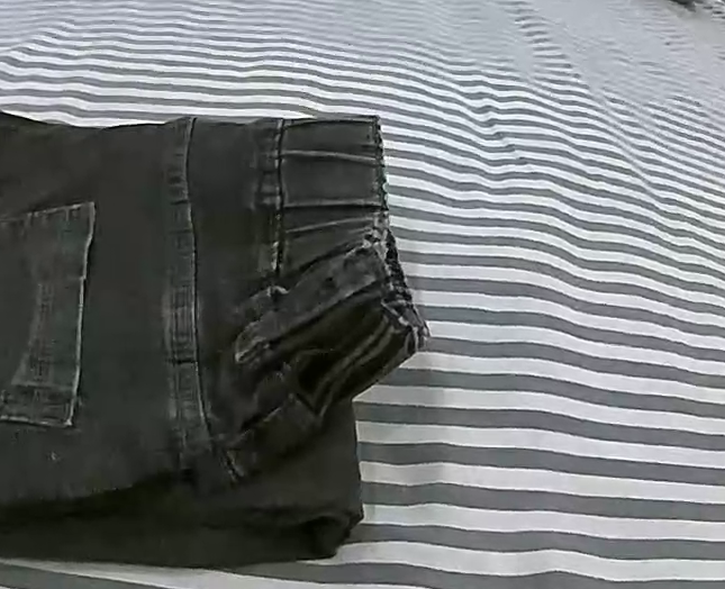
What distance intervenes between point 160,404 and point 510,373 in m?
0.151

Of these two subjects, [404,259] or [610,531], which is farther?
[404,259]

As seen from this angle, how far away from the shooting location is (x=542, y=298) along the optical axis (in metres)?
0.336

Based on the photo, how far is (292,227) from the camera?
0.887 ft

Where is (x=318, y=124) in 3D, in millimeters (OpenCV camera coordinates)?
(-17, -75, 301)

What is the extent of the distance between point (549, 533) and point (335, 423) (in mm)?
92

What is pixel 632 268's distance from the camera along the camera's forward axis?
37.3 centimetres

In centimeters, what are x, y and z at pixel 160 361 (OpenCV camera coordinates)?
(-7.3, 2.4, 24.2)

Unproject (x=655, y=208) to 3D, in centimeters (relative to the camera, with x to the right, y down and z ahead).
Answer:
(19.6, -6.2, 43.0)

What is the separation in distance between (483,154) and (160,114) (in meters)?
0.197

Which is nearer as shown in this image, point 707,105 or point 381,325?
point 381,325

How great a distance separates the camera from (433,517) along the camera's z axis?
0.243 metres

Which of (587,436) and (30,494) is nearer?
(30,494)

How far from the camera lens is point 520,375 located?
11.68 inches

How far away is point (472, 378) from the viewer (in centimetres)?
29.1

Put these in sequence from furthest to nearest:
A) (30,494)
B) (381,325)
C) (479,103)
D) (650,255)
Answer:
(479,103)
(650,255)
(381,325)
(30,494)

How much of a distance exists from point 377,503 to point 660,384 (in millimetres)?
160

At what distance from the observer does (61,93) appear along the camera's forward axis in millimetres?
402

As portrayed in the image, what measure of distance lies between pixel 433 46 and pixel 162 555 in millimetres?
455

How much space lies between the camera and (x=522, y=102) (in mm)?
494

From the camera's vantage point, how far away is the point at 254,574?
0.215 meters

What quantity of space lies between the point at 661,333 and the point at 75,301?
0.282 metres

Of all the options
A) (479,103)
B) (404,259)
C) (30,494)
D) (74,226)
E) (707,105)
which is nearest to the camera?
(30,494)
